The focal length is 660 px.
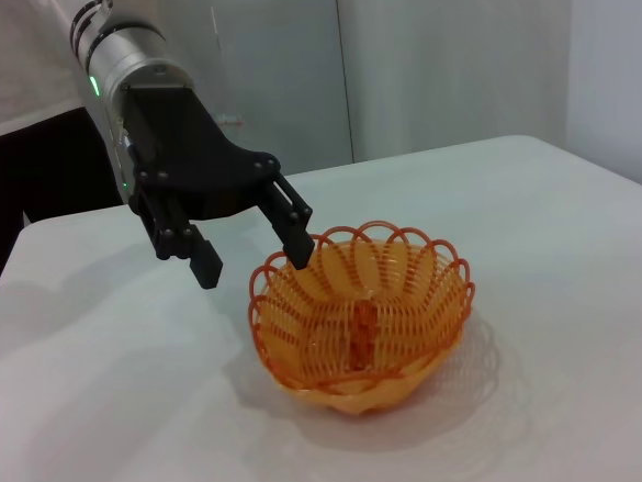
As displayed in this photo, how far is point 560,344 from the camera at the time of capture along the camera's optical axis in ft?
1.402

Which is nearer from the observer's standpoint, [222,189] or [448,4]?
[222,189]

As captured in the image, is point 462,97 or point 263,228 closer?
point 263,228

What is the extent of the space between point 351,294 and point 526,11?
2.411 ft

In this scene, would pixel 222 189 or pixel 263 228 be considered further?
pixel 263 228

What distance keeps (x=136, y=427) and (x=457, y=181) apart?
437mm

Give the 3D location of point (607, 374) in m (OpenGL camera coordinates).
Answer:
(0.170, -0.080, -0.395)

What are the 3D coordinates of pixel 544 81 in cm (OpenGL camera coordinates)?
(33.6, 23.9, -100.1)

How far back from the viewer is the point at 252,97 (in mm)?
2081

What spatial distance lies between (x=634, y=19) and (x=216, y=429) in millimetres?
559

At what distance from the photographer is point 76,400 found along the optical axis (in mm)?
421

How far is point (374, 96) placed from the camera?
6.022 feet

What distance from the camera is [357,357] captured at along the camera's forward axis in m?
0.398

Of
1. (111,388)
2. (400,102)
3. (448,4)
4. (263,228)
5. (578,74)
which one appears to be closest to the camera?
(111,388)

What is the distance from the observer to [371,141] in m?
1.960

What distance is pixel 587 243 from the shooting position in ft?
1.803

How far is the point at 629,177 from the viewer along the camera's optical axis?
699mm

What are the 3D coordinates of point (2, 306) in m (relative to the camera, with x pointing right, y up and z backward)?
(-0.256, -0.053, -0.544)

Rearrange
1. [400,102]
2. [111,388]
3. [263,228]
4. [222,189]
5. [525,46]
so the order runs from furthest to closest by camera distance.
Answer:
[400,102] → [525,46] → [263,228] → [111,388] → [222,189]

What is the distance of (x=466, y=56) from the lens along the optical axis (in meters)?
1.238

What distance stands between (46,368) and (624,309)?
0.397 metres

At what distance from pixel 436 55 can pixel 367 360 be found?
1.099 metres

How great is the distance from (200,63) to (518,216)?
5.152 feet
